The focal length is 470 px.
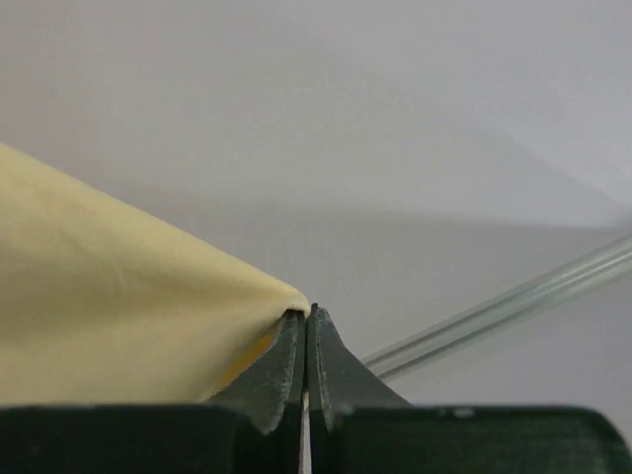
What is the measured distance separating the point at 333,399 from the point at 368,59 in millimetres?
408

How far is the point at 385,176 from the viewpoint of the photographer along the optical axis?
0.487 meters

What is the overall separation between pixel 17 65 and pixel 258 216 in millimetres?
248

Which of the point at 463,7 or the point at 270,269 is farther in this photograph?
the point at 270,269

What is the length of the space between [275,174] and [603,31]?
342 mm

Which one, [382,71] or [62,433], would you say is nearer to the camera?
[62,433]

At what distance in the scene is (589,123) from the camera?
0.490 meters

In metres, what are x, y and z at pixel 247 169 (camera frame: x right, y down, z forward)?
(-0.067, -0.066, 0.467)

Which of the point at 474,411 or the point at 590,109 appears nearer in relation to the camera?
the point at 474,411

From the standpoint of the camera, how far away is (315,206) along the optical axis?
49.3 centimetres

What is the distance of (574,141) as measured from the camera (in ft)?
1.627

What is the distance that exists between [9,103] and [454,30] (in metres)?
0.403

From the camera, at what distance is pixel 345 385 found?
0.086m

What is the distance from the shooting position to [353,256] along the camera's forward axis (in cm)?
52.3

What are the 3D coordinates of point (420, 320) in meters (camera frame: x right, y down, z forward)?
(0.127, 0.102, 0.572)

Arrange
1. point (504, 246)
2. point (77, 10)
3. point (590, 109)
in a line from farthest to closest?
1. point (504, 246)
2. point (590, 109)
3. point (77, 10)

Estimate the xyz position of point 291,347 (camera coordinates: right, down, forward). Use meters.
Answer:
(-0.006, 0.026, 0.108)

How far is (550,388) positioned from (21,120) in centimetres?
58.4

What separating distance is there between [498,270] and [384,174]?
191mm

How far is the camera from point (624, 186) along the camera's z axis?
0.526 metres

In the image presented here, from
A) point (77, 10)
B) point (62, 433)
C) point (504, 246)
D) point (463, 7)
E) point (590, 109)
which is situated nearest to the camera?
point (62, 433)

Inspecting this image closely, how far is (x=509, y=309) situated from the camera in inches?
21.92

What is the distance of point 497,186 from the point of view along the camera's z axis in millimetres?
507
